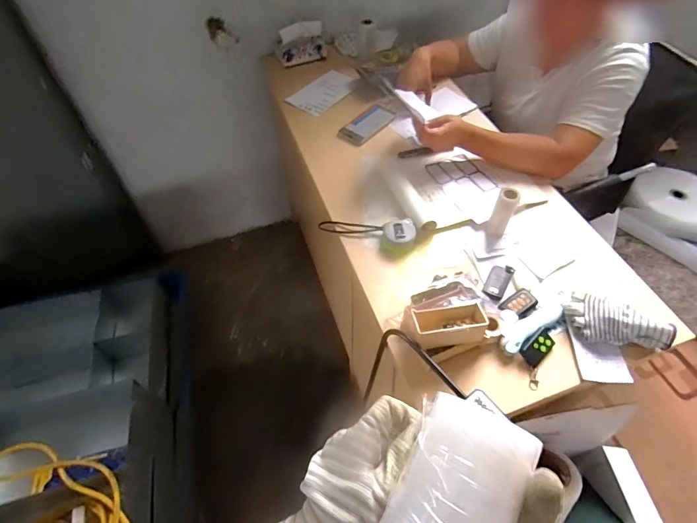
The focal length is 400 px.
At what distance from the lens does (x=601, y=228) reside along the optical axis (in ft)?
5.404

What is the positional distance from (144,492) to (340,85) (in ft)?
3.528

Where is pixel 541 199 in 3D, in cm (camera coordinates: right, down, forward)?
(41.2, -13.2, 85.8)

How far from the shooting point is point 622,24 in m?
0.852

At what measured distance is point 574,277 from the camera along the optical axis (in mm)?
733

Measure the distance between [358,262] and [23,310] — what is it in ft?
3.388

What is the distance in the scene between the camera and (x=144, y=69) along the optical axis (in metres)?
1.104

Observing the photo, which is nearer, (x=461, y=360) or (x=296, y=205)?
(x=461, y=360)

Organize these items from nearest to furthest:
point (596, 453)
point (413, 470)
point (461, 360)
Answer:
point (413, 470)
point (461, 360)
point (596, 453)

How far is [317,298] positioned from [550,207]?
2.980 feet

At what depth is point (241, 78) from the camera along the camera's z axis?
1214 mm

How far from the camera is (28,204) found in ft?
4.522

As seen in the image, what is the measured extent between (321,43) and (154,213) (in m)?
0.899

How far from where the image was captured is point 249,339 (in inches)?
57.33

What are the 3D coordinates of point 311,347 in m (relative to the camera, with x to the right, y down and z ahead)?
(-0.134, 0.309, 1.442)

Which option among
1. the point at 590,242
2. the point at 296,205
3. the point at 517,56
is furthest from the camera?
the point at 296,205

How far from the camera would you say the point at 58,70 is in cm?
103.9

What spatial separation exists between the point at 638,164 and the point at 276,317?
125.4 cm

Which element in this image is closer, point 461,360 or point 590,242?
point 461,360

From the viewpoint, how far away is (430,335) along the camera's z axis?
0.601 meters

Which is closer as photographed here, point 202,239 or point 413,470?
point 413,470

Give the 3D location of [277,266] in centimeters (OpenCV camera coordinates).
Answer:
(-28.0, 2.0, 158.9)

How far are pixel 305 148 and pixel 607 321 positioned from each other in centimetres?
70.0
